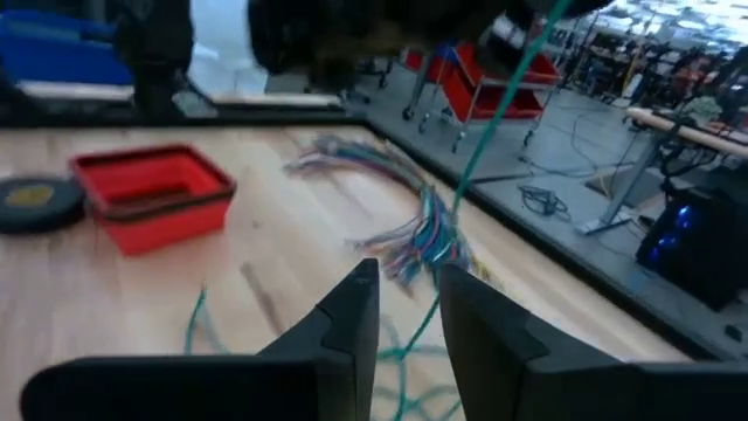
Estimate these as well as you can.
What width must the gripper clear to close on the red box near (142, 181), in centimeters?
11.7 cm.

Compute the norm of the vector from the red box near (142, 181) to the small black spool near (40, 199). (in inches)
3.2 in.

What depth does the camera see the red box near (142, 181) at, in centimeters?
39.1 cm.

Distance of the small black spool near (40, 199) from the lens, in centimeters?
33.2 cm.

